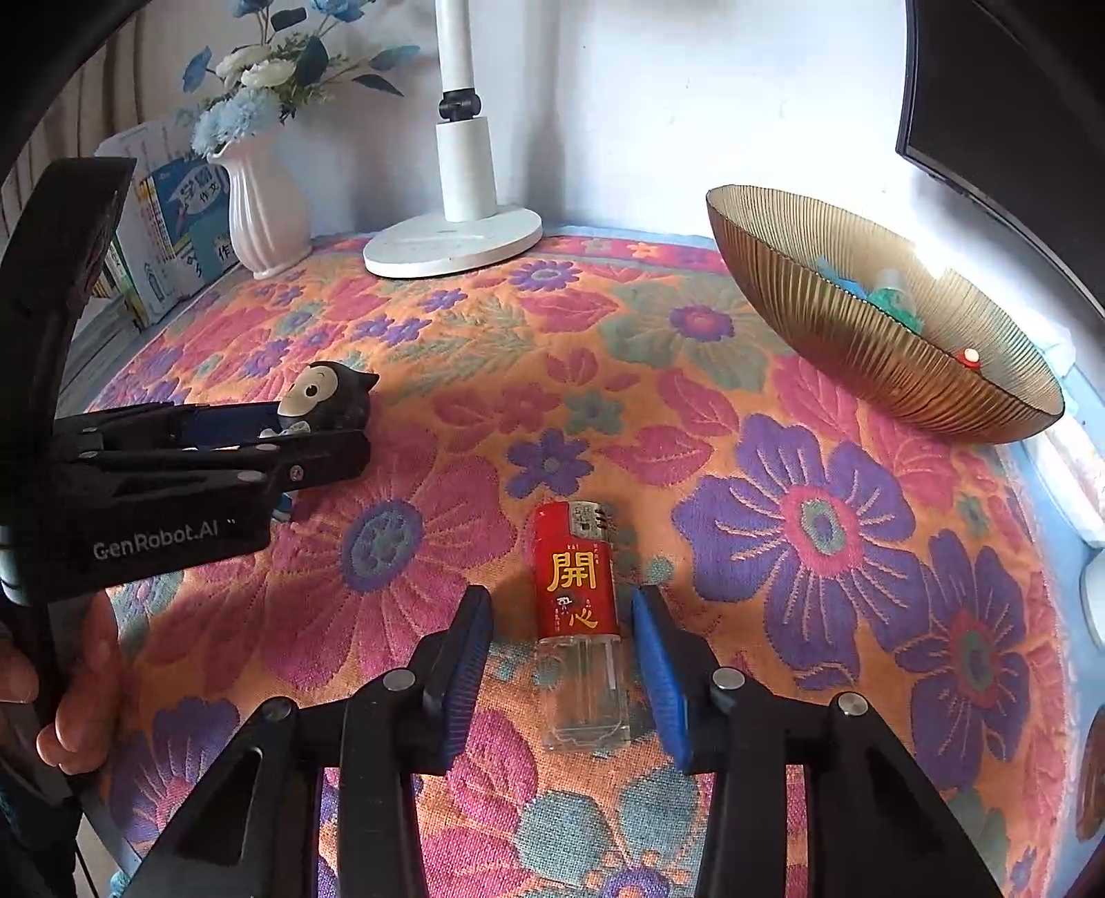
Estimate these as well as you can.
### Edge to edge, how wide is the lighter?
0.022 m

